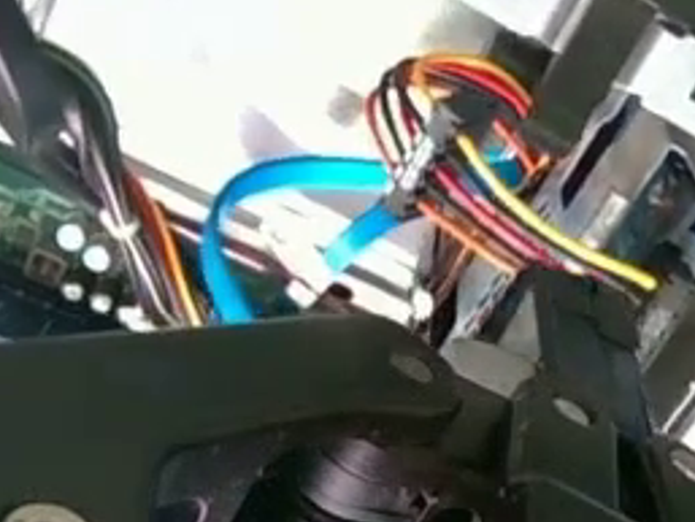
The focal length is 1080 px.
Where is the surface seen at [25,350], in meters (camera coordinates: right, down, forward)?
(-0.025, 0.007, 0.088)

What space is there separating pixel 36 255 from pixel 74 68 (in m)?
0.092

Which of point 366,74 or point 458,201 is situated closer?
point 458,201

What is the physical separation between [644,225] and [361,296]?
0.176 metres

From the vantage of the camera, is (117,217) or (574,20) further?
(117,217)

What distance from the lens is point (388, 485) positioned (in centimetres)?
10.8

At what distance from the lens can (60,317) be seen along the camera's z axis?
353 millimetres

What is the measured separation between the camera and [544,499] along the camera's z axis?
92 mm

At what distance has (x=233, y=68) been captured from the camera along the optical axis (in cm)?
34.2

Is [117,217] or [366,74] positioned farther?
[366,74]

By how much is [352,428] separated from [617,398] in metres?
0.049

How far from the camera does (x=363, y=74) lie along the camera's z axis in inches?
13.35

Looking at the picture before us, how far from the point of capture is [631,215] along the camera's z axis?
0.642 ft

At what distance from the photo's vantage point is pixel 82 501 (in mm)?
76

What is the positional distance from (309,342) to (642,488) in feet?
0.145

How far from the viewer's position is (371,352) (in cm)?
11.2

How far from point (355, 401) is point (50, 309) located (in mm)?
268

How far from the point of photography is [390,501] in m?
0.108

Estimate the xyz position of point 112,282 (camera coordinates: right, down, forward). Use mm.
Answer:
(-73, 8, 352)

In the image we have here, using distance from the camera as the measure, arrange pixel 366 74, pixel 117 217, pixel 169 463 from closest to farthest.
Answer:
pixel 169 463 < pixel 117 217 < pixel 366 74

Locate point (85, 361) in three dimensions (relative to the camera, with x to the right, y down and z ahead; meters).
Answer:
(-0.021, 0.008, 0.090)

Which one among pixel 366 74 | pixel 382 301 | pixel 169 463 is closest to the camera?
pixel 169 463

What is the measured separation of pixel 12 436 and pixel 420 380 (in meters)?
0.047
